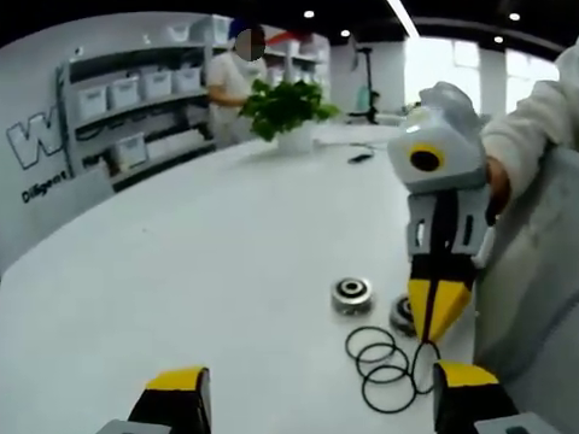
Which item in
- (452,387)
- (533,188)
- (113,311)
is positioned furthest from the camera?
(113,311)

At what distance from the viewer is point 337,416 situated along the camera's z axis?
140 mm

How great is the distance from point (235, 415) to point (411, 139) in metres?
0.25

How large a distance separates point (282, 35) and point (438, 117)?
13.378 feet

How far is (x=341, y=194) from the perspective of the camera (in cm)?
51.9

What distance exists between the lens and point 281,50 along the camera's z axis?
302.2cm

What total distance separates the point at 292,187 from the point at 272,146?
670 mm

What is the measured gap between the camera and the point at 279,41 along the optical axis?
3.01 metres

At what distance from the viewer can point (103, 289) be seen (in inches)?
12.47

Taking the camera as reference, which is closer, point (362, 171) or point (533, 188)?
point (533, 188)

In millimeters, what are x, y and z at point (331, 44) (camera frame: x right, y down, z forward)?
(680, -3370, 4096)

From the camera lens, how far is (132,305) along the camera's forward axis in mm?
279

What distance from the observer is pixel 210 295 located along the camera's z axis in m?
0.28

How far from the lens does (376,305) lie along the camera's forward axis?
236 mm

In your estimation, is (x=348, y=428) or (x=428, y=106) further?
(x=428, y=106)

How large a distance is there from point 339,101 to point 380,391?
4.76m

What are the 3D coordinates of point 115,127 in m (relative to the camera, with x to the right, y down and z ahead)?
(-1.730, -0.938, 2.006)

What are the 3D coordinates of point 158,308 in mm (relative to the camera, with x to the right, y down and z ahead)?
(-163, 105, 271)

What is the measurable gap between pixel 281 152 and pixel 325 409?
92.1cm

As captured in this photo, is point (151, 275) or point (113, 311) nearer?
point (113, 311)

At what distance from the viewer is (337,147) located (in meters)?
1.01

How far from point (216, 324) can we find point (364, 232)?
0.25 m

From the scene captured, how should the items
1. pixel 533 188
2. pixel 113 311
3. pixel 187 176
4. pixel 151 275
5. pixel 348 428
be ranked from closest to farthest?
pixel 348 428
pixel 533 188
pixel 113 311
pixel 151 275
pixel 187 176
